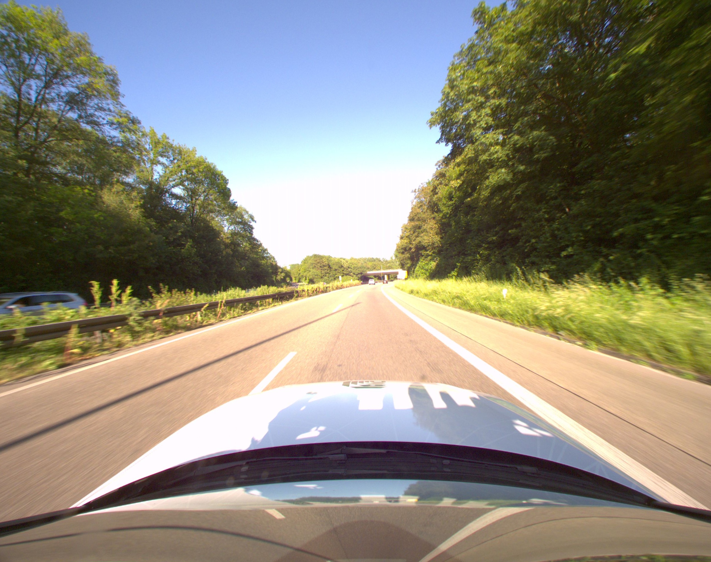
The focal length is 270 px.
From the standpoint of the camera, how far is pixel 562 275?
12.2m

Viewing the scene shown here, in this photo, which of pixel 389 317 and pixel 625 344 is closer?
pixel 625 344

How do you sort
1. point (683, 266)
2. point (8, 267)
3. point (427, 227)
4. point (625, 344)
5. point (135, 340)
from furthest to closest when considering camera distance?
point (427, 227) → point (8, 267) → point (683, 266) → point (135, 340) → point (625, 344)

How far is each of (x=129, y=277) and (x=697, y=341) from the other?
39.6 m

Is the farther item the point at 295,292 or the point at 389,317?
the point at 295,292

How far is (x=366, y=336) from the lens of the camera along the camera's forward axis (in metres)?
7.37

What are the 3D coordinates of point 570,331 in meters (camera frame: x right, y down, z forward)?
(5.19, 1.27, 6.57)

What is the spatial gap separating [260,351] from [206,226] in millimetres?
53365

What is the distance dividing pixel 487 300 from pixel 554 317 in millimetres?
4301

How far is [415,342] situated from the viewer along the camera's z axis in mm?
6580

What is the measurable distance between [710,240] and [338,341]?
39.1 feet

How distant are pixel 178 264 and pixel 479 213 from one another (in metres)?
39.0

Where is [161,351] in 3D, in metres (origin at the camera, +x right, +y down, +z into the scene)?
(-4.52, 1.62, 6.06)

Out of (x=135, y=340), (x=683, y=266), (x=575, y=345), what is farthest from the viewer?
(x=683, y=266)

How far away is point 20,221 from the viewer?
17.2 meters

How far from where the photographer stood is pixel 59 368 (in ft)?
16.0

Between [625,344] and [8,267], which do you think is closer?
[625,344]

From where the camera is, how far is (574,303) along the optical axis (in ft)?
22.8

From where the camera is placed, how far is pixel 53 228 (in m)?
22.1

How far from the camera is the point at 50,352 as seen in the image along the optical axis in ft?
17.6

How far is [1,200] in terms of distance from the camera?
15.3 meters

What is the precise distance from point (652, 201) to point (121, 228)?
34.3 meters

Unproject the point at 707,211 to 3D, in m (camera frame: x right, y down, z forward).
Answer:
(9.08, -1.75, 6.97)
